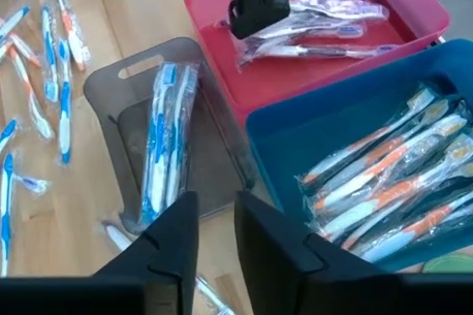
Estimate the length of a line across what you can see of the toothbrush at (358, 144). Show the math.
Actual span ≈ 18.1 cm
Opposite edges: (305, 183), (432, 92)
Apparent span = √((432 − 305)² + (183 − 92)²) = 156 px
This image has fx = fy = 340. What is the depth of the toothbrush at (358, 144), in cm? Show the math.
Distance from the camera = focal length × actual span / apparent span = 340 × 18.1 / 156 = 39.4 cm
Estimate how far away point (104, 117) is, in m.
0.45
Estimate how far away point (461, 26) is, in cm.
135.1
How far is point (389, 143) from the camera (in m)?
0.37
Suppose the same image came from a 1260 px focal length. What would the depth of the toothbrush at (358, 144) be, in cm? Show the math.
Distance from the camera = focal length × actual span / apparent span = 1260 × 18.1 / 156 = 146.2 cm
